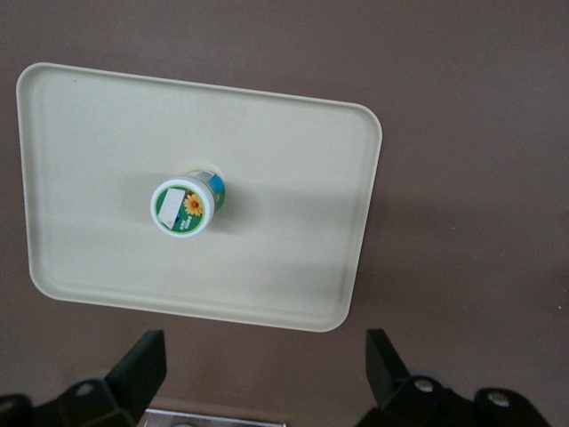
Please estimate the real-world length of the tray, taking its longest visible dimension.
Options: 38.9 cm | 23.1 cm
-> 38.9 cm
how wide would u say the tray is
Options: 13.7 cm | 27.2 cm | 6.9 cm
-> 27.2 cm
At what distance from the camera does the orange flower appear?
Options: 30.8 cm | 15.1 cm
-> 30.8 cm
How far is the tray from me, looking through this camera?
Options: 37.2 cm | 17.4 cm
-> 37.2 cm
